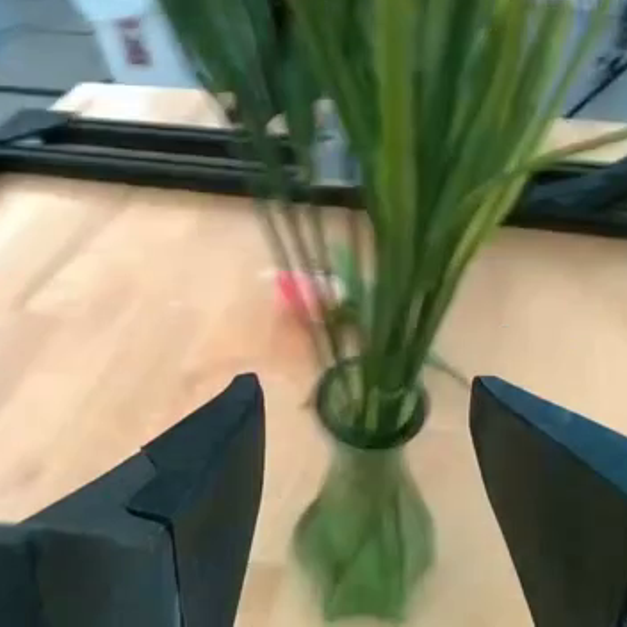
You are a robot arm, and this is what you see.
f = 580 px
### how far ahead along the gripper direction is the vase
0.097 m

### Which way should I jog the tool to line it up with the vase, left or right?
Right

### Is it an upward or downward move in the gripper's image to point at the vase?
Down

